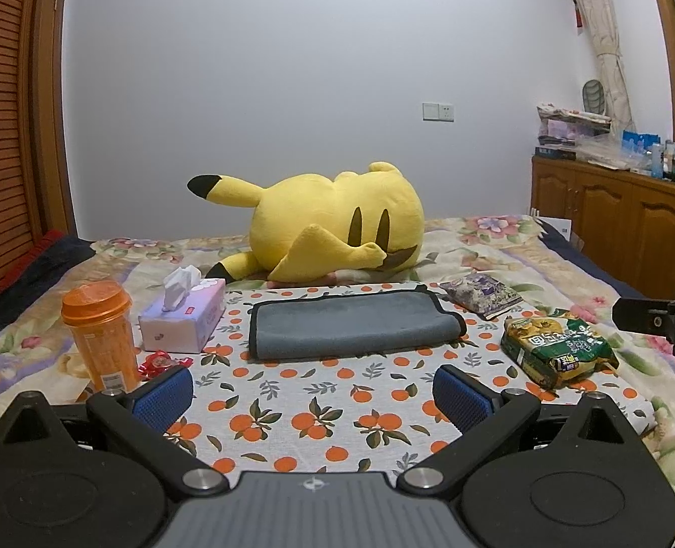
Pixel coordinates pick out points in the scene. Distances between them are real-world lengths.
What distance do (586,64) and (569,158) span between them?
75.2cm

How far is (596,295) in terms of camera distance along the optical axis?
2.267ft

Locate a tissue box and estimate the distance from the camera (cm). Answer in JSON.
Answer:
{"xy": [184, 316], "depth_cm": 47.4}

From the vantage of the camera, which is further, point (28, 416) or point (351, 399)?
point (351, 399)

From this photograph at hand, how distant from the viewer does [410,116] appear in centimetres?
175.3

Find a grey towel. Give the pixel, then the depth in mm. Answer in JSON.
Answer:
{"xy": [351, 323], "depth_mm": 553}

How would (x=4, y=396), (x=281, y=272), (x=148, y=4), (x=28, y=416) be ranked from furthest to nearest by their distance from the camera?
(x=148, y=4), (x=281, y=272), (x=4, y=396), (x=28, y=416)

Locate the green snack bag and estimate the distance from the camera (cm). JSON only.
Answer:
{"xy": [558, 348], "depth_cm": 41.0}

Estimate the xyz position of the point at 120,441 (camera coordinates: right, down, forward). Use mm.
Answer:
(-48, 38, 67)

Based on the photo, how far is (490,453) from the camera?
0.068 meters

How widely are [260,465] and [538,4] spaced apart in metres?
2.536

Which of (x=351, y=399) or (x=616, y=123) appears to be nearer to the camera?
(x=351, y=399)

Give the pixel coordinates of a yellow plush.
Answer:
[332, 222]

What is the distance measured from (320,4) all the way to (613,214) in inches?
65.95

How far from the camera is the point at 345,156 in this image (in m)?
1.790

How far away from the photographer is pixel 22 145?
667mm

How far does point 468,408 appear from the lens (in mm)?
112

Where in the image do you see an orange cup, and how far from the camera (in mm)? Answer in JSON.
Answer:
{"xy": [100, 335], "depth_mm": 327}

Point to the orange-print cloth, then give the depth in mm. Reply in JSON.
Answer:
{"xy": [312, 406], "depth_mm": 391}

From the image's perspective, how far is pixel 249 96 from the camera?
64.40 inches

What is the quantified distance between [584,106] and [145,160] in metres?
2.532

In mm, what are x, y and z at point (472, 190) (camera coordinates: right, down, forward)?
(737, -455, 1914)

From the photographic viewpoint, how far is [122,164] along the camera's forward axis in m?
1.653
